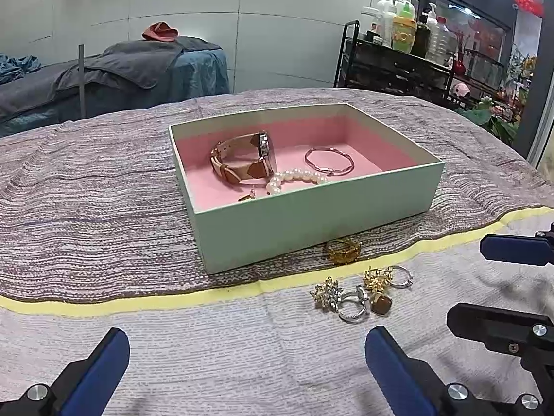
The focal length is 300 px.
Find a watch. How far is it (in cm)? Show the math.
Pixel: (261, 170)
Endpoints: (213, 167), (272, 153)
Apparent size = √((272 - 213)² + (167 - 153)²) = 61 px
Real size ≈ 5.5 cm
Depth = focal length · real size / apparent size = 300 · 5.5 / 61 = 27.0 cm
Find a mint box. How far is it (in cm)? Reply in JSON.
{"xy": [393, 180], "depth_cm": 18.7}
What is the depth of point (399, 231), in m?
0.212
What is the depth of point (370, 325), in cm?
15.4
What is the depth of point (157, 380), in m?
0.130
